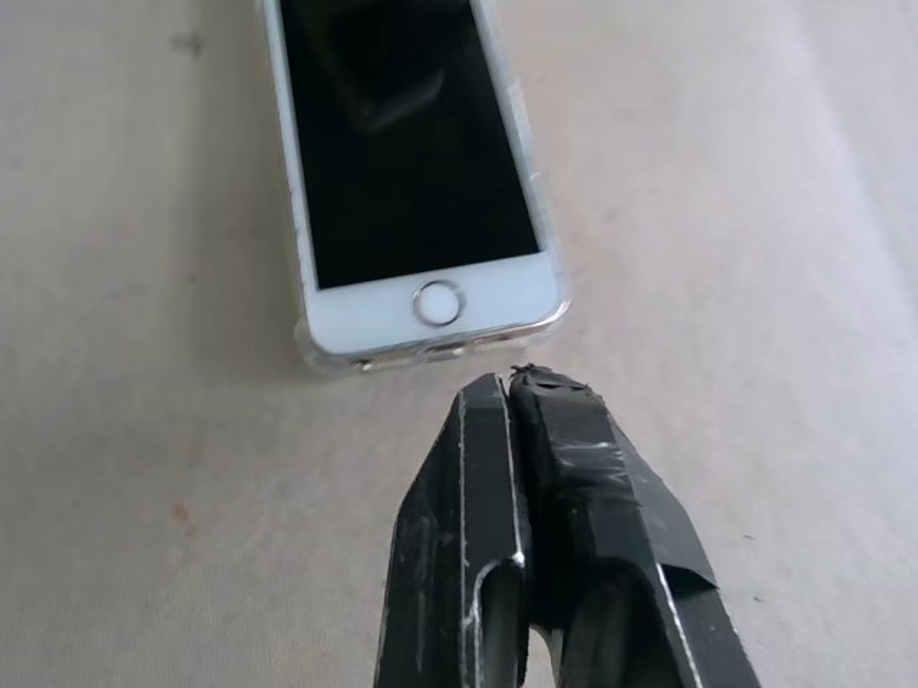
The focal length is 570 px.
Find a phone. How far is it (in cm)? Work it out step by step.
Pixel: (425, 251)
Edge pixels: (290, 186), (530, 161)
Apparent size = sqrt((530 - 290)^2 + (186 - 161)^2) = 241 px
True size ≈ 5.7 cm
Depth = focal length * true size / apparent size = 570 * 5.7 / 241 = 13.5 cm
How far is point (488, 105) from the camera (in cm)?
13.9
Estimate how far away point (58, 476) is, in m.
0.124
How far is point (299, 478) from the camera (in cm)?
12.6
